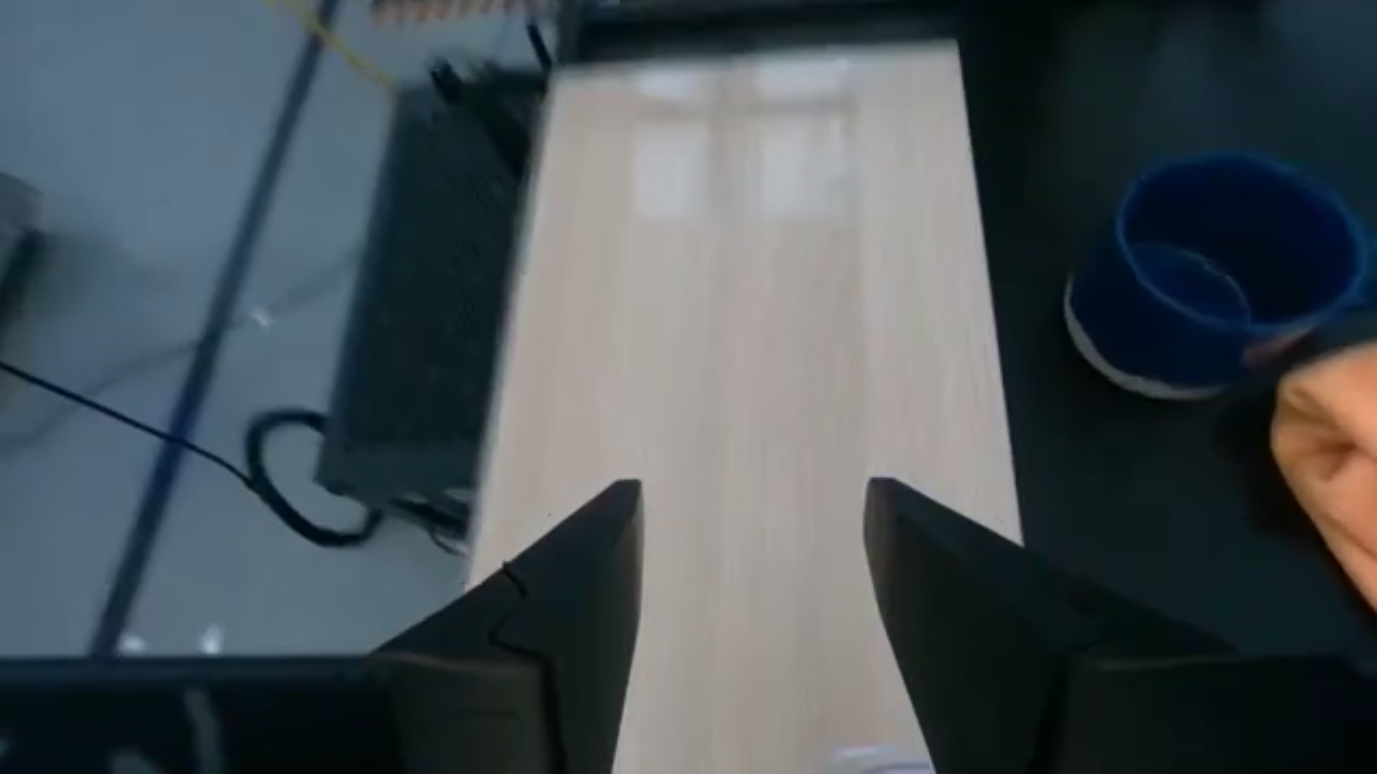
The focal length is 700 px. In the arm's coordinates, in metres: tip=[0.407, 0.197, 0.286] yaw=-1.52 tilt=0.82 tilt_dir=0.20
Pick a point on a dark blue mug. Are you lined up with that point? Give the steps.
Dark blue mug: at (1231, 265)
Going straight down, the gripper lands at: (792, 636)
Error right in the picture ≈ 0.251 m
Error up in the picture ≈ 0.204 m
Picture right, in the arm's axes = (cos(yaw), sin(yaw)) = (cos(-1.52), sin(-1.52)) = (0.051, -0.999)
Picture up, in the arm's axes = (-sin(yaw), cos(yaw)) = (0.999, 0.051)
Move = error right * picture right + error up * picture up = 0.251 * (0.051, -0.999) + 0.204 * (0.999, 0.051) = (0.217, -0.240) m
Goal = tip + move = (0.407, 0.197) + (0.217, -0.240) = (0.624, -0.043) m
Length of the move = sqrt(0.217^2 + (-0.240)^2) = 0.324 m
Lined up (within 0.02 m)? 0.324 >= 0.02, so no
